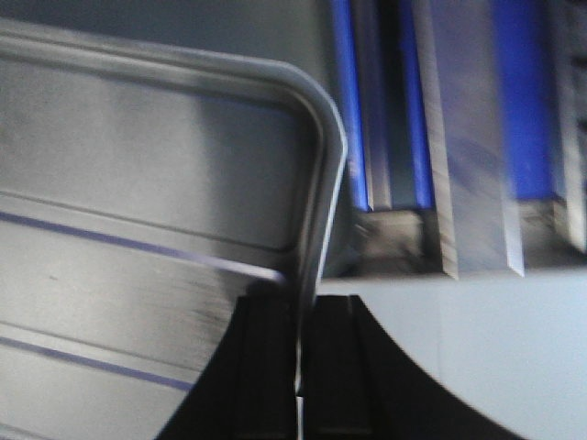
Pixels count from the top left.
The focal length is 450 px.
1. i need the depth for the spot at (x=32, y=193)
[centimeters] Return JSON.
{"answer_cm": 13.1}
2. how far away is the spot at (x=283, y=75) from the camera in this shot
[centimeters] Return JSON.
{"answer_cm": 10.7}
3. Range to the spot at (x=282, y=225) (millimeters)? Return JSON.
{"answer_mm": 121}
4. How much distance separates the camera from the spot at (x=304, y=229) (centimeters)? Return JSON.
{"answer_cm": 11.6}
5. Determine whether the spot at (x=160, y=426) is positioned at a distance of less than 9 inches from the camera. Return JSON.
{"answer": true}
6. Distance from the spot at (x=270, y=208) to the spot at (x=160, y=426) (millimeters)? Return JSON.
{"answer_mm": 79}
